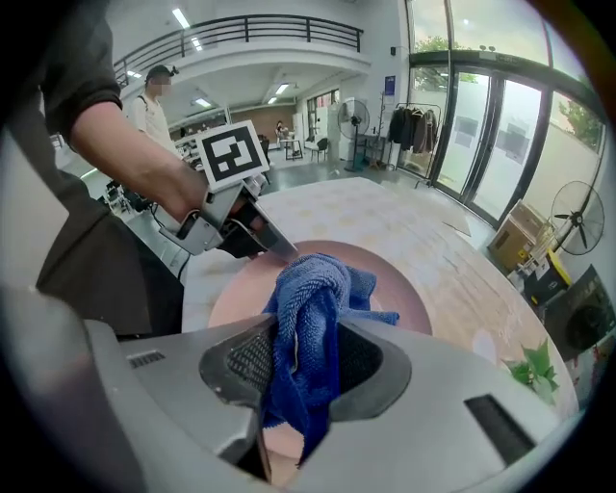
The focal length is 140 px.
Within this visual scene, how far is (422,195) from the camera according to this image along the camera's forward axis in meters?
2.031

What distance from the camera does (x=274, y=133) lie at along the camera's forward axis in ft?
15.041

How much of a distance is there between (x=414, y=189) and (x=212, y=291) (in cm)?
311.1

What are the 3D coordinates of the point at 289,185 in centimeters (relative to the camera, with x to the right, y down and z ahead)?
(-34.0, -107.8, 259.4)

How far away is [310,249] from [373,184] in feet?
1.331

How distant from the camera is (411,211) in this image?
1.151 feet

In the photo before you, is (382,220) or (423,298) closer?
(423,298)

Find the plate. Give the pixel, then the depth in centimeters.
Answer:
(399, 290), 16.6 centimeters

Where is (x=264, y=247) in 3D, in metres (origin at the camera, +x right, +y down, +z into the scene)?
(-0.061, 0.007, 0.199)

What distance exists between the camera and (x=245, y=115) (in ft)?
12.886

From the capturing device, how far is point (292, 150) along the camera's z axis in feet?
16.119

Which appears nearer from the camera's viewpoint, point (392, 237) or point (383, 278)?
point (383, 278)

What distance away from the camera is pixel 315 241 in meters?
0.227

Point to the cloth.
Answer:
(308, 309)

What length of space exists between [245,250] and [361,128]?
4334 millimetres

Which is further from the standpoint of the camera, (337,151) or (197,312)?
(337,151)

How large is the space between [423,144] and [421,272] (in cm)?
297.4

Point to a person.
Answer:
(155, 97)

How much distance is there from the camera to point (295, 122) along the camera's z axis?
14.833 ft

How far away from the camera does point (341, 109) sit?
10.090ft
